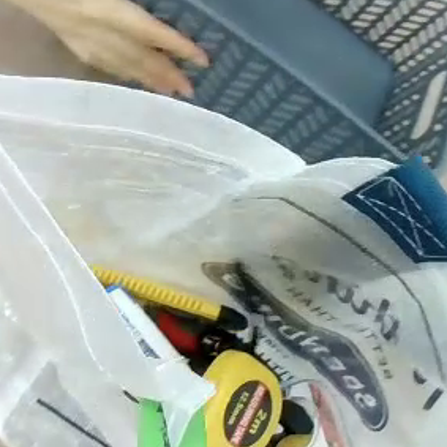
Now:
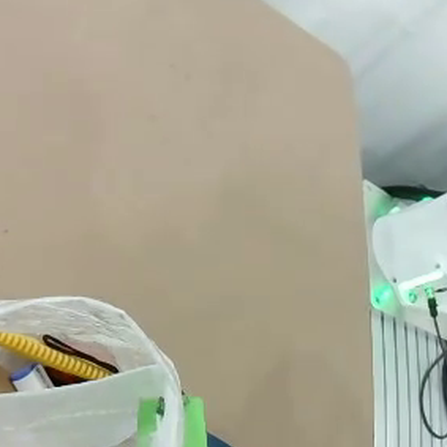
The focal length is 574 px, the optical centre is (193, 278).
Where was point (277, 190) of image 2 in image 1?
out of view
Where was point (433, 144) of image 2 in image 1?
out of view
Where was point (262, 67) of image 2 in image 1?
out of view
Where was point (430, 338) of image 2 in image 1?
out of view
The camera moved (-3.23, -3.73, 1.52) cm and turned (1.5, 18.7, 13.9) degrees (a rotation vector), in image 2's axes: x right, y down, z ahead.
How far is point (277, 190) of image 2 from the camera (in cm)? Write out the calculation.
Match in image 1: out of view, so can't triangulate
Estimated depth ≈ 57.7 cm
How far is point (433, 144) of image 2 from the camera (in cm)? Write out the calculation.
Match in image 1: out of view, so can't triangulate
Estimated depth ≈ 163.9 cm
